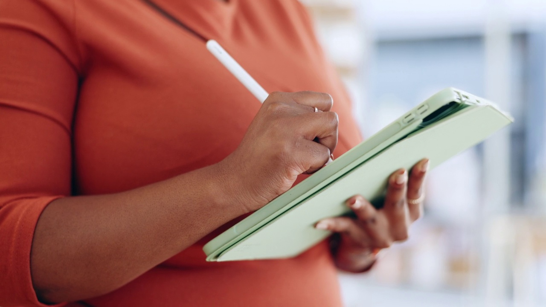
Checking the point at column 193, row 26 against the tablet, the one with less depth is the tablet.
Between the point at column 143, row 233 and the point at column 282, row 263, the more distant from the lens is the point at column 282, row 263.
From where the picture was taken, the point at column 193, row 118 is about 21 in away.
